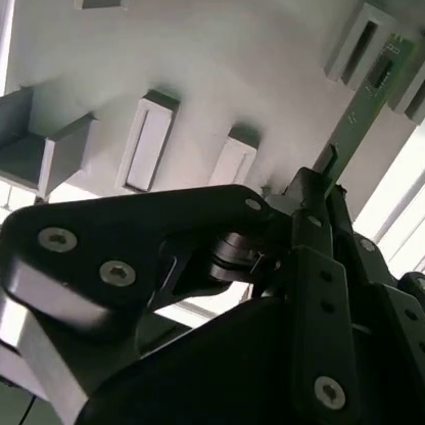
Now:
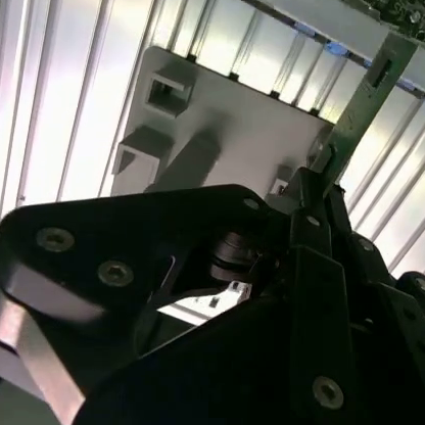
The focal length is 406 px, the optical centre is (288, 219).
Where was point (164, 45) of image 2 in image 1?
out of view
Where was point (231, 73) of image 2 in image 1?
out of view
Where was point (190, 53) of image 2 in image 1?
out of view
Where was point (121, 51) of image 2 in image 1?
out of view
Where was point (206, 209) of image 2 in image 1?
on the gripper
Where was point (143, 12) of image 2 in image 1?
out of view
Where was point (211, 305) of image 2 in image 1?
hidden
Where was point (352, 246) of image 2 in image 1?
on the gripper
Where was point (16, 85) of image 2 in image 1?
out of view
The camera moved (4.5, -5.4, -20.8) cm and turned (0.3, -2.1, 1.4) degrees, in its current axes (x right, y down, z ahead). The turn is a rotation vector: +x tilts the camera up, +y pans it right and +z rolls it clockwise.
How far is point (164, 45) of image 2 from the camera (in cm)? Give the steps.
Match in image 1: out of view, so can't triangulate
Depth by eye ≈ 35.1 cm
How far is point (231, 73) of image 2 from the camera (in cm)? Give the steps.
Match in image 1: out of view, so can't triangulate
Depth by eye ≈ 35.9 cm
